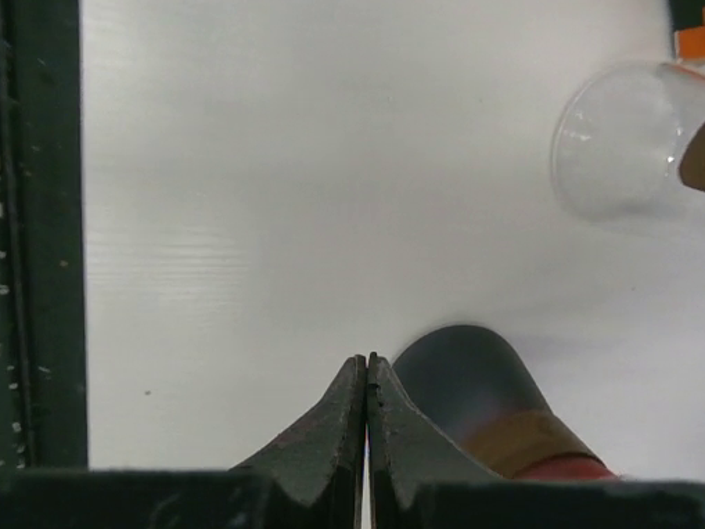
Tell me the distance from the camera to the point at (64,398). Report lengths in cm. A rough figure will do. 26 cm
What's the distance from my viewpoint to the point at (175,176)? Report lengths in cm. A rough figure will do. 24 cm
How far does the point at (177,148) sit from the point at (513,417)? Report lengths in cm. A rough figure will do. 19 cm
What's the distance from my viewpoint to the point at (255,86)? Report lengths in cm. A rough figure will do. 24 cm
